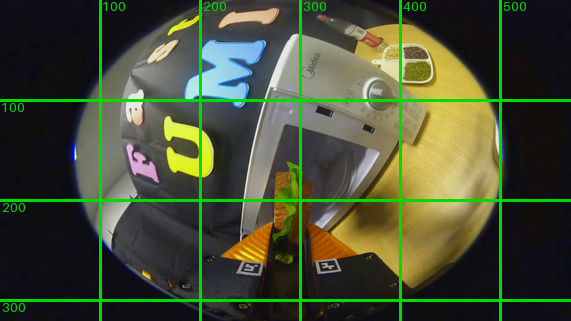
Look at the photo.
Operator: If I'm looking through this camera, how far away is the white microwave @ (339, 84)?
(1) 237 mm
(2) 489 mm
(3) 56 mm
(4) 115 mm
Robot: 4
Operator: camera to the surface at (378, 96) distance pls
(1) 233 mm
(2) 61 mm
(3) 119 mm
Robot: 3
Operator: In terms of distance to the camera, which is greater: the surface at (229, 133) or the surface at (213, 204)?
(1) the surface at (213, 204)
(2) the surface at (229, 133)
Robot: 1
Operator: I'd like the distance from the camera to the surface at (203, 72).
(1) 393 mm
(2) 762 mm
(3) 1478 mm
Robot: 1
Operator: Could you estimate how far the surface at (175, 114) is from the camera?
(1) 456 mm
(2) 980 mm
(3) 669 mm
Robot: 1
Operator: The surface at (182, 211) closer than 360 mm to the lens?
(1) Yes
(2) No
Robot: 2
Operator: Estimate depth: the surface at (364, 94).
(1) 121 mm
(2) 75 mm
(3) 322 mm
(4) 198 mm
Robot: 1
